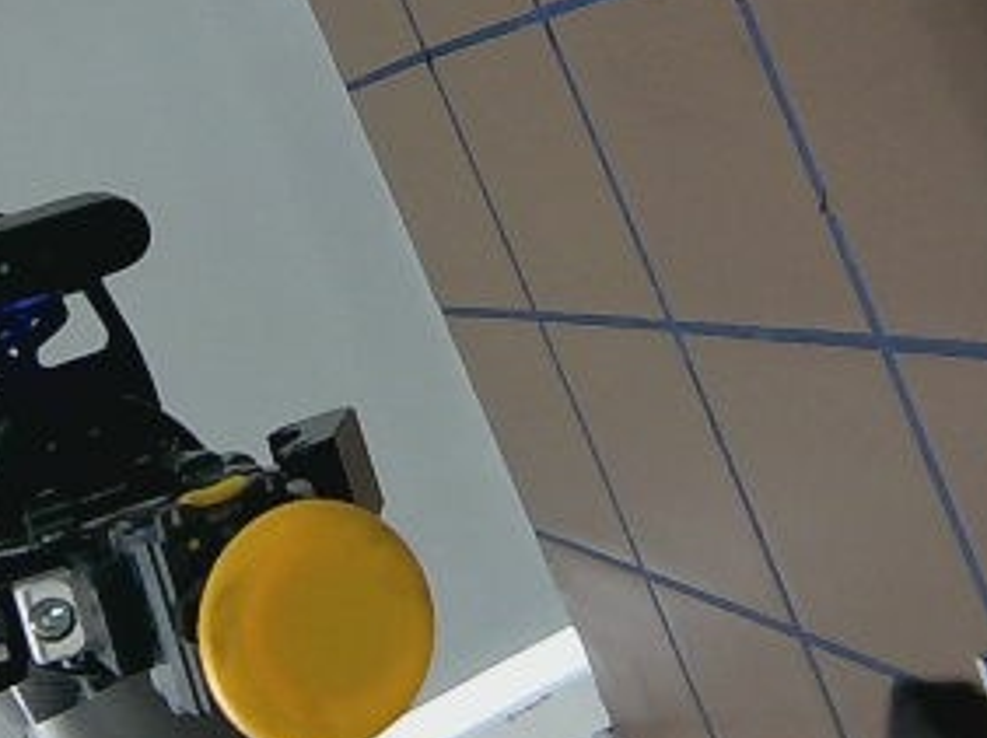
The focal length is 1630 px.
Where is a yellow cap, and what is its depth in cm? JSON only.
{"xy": [313, 634], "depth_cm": 24.6}
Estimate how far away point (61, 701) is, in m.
0.474
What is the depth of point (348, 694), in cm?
24.7
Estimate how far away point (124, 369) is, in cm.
44.8
